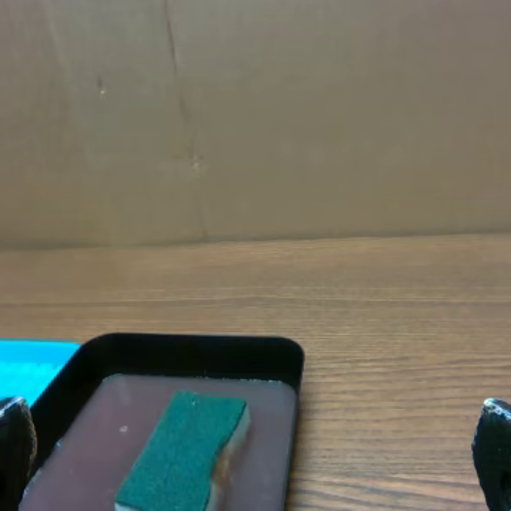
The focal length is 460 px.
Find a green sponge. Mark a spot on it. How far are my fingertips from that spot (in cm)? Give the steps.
Where the fingertips would meet: at (250, 422), depth ≈ 9.5 cm
Green sponge: at (178, 474), depth ≈ 26.9 cm
Ahead = object depth - fingertip depth = 26.9 - 9.5 = 17.4 cm
Right of the fingertips ≈ -4.3 cm
Down from the fingertips ≈ 9.5 cm
Straight-line distance = √(ahead² + right² + down²) = √(17.4² + (-4.3)² + 9.5²) = 20.3 cm
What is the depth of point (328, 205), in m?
0.61
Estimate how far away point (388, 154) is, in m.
0.56
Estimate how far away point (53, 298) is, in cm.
55.4
